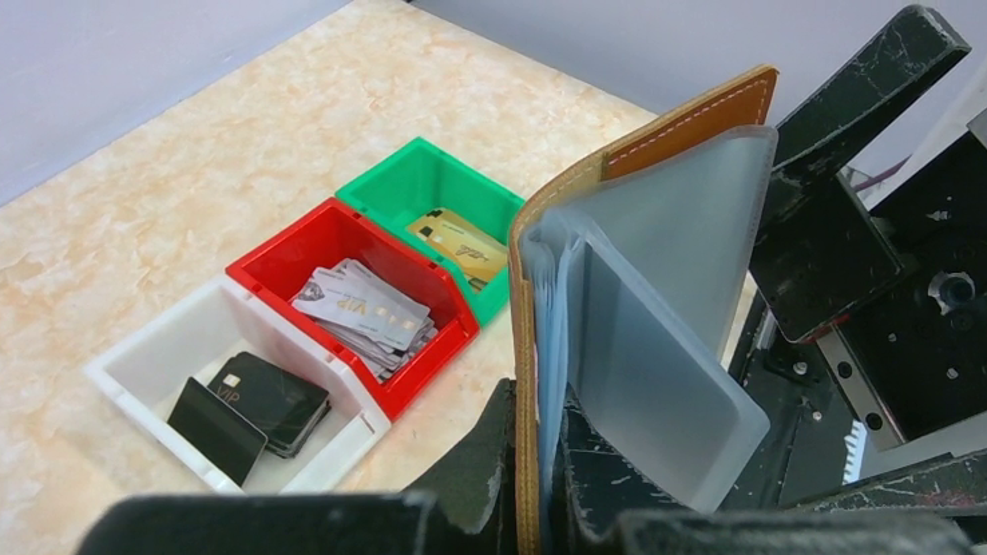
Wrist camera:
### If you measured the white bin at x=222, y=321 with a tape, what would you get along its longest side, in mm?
185 mm

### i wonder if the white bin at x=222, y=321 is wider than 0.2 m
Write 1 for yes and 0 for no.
0

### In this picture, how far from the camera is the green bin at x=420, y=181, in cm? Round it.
61 cm

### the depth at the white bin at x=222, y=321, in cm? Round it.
48 cm

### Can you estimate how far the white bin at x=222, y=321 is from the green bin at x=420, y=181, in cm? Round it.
24 cm

